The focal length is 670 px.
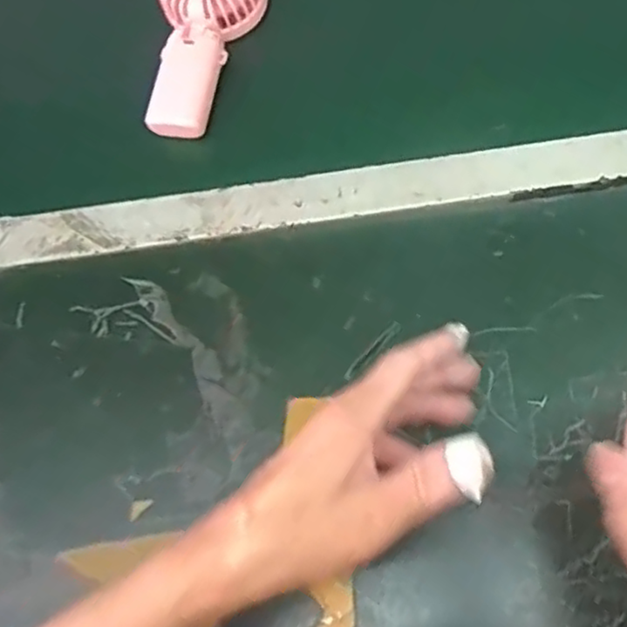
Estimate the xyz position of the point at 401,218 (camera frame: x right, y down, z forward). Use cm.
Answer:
(6.6, -7.1, 48.6)

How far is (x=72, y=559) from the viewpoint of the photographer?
44.9 centimetres

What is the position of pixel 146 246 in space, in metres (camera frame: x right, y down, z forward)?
(-0.119, -0.052, 0.519)

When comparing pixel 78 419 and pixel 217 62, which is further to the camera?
pixel 217 62

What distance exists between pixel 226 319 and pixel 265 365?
0.04 meters

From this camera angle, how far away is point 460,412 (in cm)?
36.3

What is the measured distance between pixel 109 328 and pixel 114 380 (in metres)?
0.04

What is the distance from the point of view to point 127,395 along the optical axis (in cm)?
48.1

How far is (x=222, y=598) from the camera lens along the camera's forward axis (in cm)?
28.2

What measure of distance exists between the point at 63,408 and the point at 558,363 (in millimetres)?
330

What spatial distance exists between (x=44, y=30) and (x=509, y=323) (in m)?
0.55

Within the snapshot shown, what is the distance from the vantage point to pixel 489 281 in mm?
460

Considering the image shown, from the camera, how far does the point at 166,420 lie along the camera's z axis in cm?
46.9

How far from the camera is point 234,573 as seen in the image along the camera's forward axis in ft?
0.92

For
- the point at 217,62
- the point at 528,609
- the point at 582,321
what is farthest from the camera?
the point at 217,62

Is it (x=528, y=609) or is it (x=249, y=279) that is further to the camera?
(x=249, y=279)

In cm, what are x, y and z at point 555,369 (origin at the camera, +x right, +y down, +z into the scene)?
(16.1, 3.6, 43.0)

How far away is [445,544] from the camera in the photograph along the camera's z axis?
1.354 feet

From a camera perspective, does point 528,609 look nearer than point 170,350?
Yes

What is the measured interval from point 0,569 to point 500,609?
0.30 metres

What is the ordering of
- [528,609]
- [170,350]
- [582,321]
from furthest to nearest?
[170,350] > [582,321] > [528,609]

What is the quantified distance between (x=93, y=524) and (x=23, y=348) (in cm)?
13.6

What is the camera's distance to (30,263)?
0.54 m
